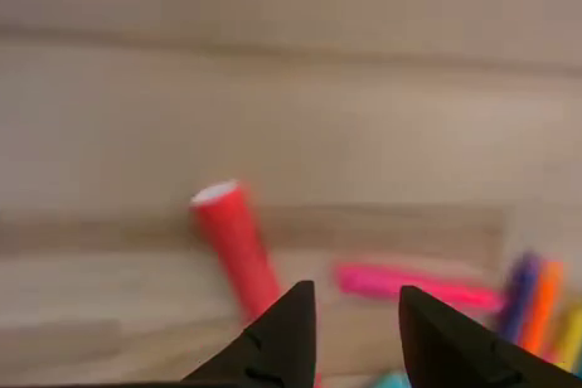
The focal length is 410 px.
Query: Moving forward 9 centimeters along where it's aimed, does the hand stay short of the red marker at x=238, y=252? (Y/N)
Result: N
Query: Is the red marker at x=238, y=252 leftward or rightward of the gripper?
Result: Left
